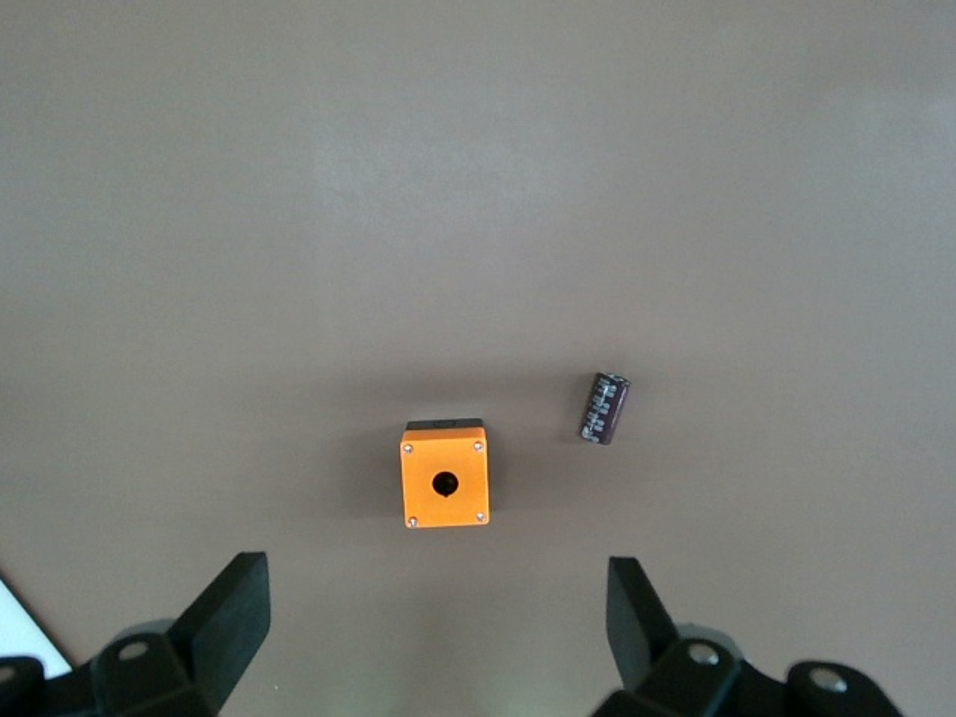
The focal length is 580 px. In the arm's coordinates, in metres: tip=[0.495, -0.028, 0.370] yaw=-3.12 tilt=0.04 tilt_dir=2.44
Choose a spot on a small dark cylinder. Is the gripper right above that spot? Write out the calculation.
Small dark cylinder: at (605, 408)
Spot straight below the gripper: (453, 367)
Gap right in the picture ≈ 0.137 m
Gap up in the picture ≈ -0.037 m
Picture right, in the arm's axes = (cos(yaw), sin(yaw)) = (cos(-3.12), sin(-3.12)) = (-1.000, -0.022)
Picture up, in the arm's axes = (-sin(yaw), cos(yaw)) = (0.022, -1.000)
Move = gap right × picture right + gap up × picture up = 0.137 × (-1.000, -0.022) + (-0.037) × (0.022, -1.000) = (-0.138, 0.034) m
New position = tip + move = (0.495, -0.028) + (-0.138, 0.034) = (0.357, 0.006) m
Distance to move = √((-0.138)² + 0.034²) = 0.142 m
Lined up (within 0.02 m)? 0.142 ≥ 0.02, so no
